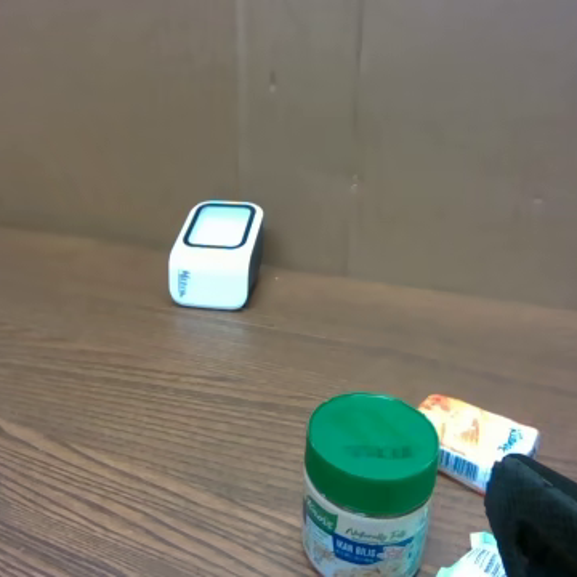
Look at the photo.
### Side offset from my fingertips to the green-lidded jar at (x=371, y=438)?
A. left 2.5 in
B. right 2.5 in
B

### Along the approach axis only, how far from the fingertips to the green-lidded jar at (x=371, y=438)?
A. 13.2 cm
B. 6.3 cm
A

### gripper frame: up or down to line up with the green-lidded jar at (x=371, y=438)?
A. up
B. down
B

